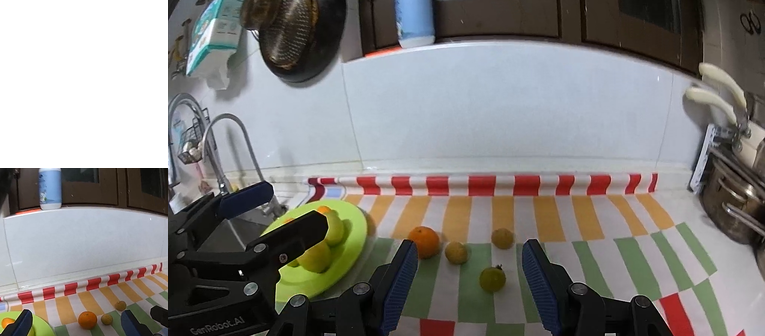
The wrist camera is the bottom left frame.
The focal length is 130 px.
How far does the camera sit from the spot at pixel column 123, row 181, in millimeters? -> 419 millimeters.
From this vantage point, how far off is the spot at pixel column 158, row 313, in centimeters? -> 11.7 centimeters.
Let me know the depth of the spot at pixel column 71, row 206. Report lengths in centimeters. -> 36.4 centimeters.
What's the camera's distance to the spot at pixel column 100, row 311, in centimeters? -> 29.5 centimeters.
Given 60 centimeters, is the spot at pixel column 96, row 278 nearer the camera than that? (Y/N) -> Y.
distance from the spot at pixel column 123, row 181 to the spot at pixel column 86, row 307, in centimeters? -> 46.2 centimeters.
